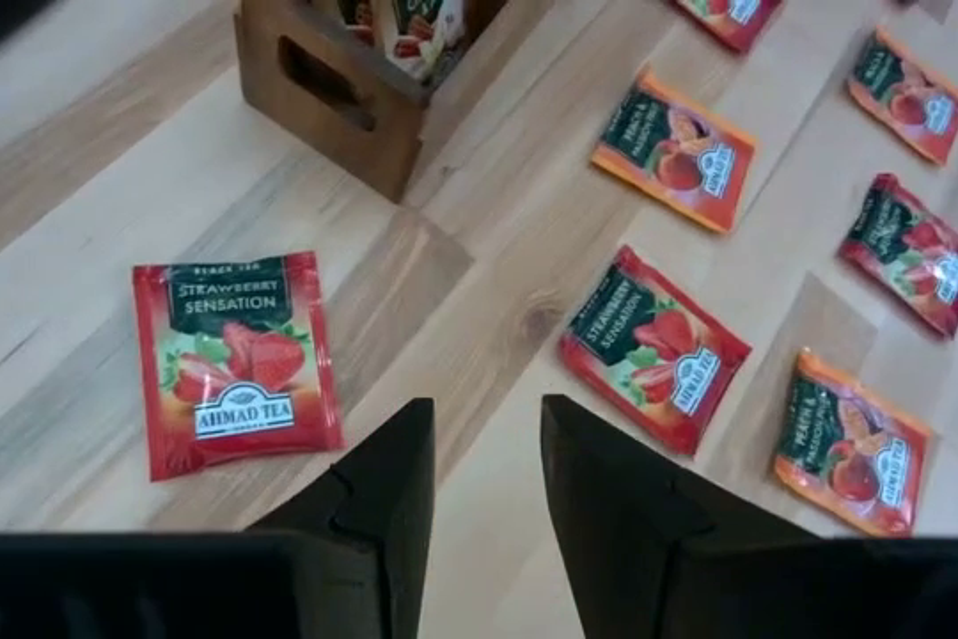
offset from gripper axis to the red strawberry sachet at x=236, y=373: Left by 0.082 meters and down by 0.030 meters.
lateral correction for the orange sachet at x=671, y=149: Right.
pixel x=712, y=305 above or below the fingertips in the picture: Above.
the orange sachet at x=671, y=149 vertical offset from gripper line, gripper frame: Up by 0.040 meters.
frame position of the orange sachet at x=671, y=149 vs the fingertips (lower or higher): Higher.
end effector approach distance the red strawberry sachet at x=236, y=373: 0.087 meters.
